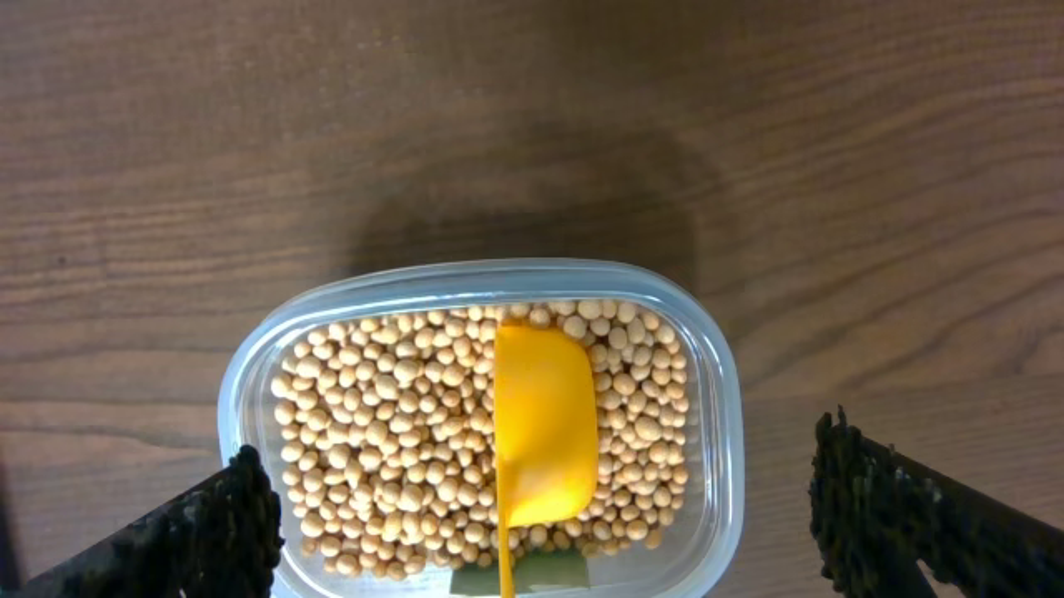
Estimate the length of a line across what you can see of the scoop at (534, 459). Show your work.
Actual span: about 3.1 cm
Endpoints: (497, 461), (595, 458)
Apparent span = sqrt((595 - 497)^2 + (461 - 458)^2) = 98 px
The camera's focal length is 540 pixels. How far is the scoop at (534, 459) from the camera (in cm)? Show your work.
Distance = focal length * actual span / apparent span = 540 * 3.1 / 98 = 17.1 cm
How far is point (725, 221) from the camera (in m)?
0.226
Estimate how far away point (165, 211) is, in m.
0.229
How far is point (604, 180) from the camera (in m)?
0.224
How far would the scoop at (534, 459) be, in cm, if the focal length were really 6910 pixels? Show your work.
Distance = focal length * actual span / apparent span = 6910 * 3.1 / 98 = 218.6 cm
